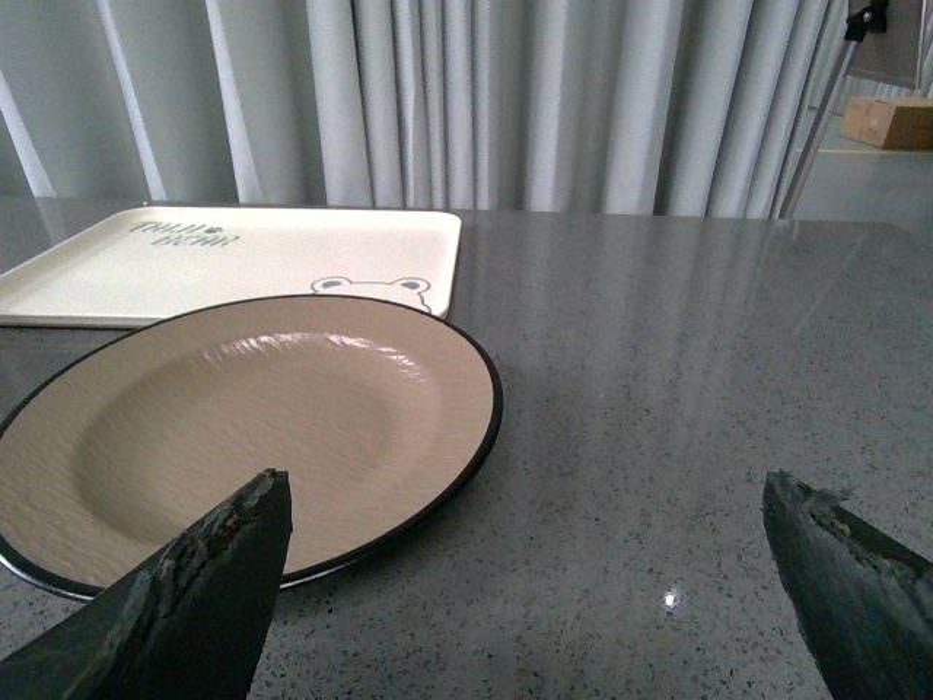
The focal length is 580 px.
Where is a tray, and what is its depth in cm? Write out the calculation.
Position in the image: (219, 264)
Edge pixels: (13, 267), (455, 267)
Span in pixels = 455 - 13 = 442 px
True span ~ 38.7 cm
Distance from the camera = focal length * true span / span in pixels = 580 * 38.7 / 442 = 50.8 cm
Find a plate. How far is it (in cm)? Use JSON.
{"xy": [219, 422], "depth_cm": 30.6}
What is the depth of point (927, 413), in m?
0.353
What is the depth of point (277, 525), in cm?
9.3
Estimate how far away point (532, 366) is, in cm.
39.6
